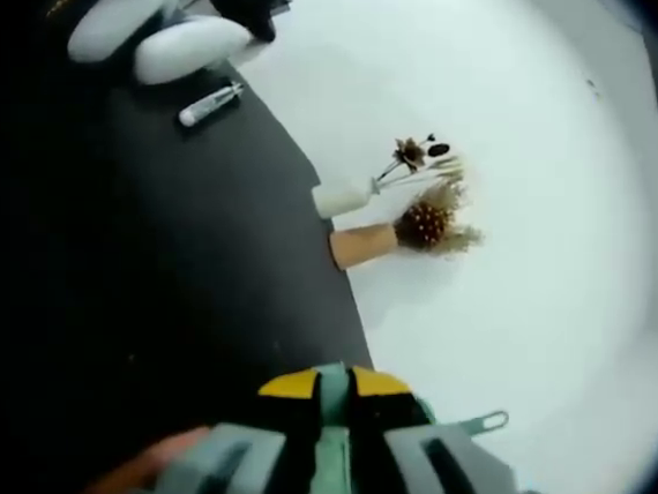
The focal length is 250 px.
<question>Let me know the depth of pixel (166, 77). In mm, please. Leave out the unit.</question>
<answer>93</answer>
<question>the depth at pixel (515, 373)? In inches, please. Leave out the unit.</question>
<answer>22.1</answer>
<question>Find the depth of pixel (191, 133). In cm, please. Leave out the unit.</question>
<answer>13.0</answer>
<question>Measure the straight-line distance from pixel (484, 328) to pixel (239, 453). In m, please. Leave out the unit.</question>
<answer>0.756</answer>
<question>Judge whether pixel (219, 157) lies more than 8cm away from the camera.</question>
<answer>Yes.</answer>
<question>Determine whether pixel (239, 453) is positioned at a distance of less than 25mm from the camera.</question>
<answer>No.</answer>
